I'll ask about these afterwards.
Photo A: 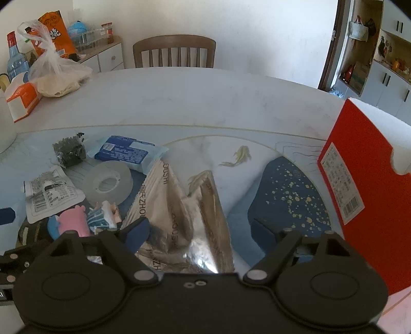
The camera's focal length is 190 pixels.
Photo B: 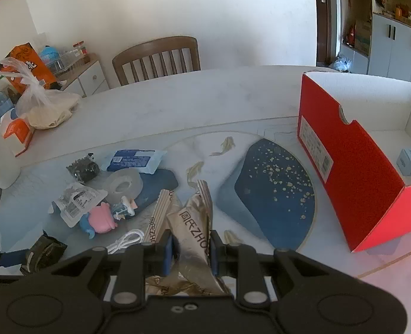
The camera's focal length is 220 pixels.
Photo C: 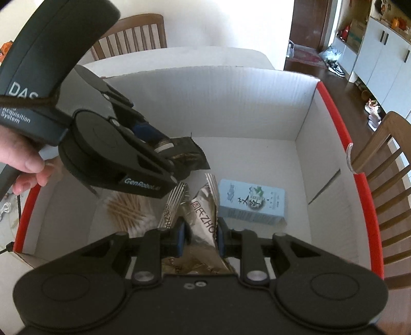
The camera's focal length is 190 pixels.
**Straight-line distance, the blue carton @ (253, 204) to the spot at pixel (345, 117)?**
~175.9 centimetres

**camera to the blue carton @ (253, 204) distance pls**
~17.3 centimetres

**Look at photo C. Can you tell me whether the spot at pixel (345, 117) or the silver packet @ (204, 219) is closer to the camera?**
the silver packet @ (204, 219)

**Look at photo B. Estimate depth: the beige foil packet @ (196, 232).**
~12.0 centimetres

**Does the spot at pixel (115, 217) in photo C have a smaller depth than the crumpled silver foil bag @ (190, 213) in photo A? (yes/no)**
no

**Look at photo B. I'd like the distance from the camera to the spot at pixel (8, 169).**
~33.6 centimetres

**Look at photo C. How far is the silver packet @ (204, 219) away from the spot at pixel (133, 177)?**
~5.1 centimetres

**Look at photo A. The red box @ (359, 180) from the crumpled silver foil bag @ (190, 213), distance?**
~17.1 centimetres

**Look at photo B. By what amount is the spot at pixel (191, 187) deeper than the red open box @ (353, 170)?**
~10.0 centimetres

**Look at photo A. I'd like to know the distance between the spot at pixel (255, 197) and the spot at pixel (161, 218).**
~10.6 centimetres

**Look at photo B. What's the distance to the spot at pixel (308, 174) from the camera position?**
~27.0 centimetres

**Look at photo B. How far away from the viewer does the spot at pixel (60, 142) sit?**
~42.7 centimetres

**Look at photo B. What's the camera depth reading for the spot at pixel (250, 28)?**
~100.6 centimetres

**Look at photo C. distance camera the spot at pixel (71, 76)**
~9.0 centimetres

